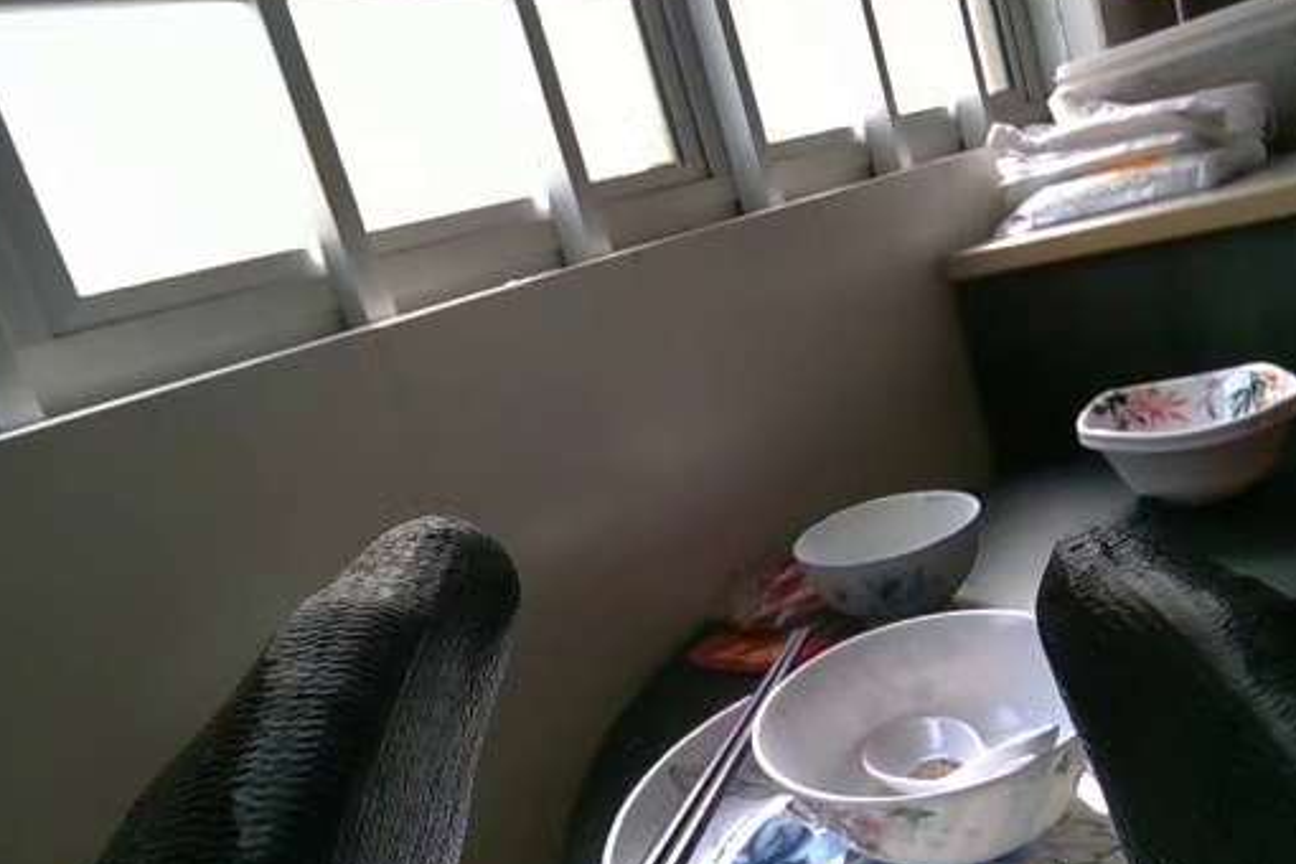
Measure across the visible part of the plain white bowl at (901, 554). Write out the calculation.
Actual span ≈ 9.6 cm
Endpoints: (805, 571), (977, 542)
Span in the image = √((977 − 805)² + (571 − 542)²) = 174 px
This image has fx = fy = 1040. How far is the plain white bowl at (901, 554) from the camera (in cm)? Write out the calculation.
Depth = focal length × actual span / span in the image = 1040 × 9.6 / 174 = 57.4 cm
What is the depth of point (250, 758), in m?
0.064
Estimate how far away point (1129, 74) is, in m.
1.006
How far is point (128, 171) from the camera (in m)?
0.556
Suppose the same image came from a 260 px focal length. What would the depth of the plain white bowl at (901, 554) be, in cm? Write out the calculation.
Depth = focal length × actual span / span in the image = 260 × 9.6 / 174 = 14.3 cm
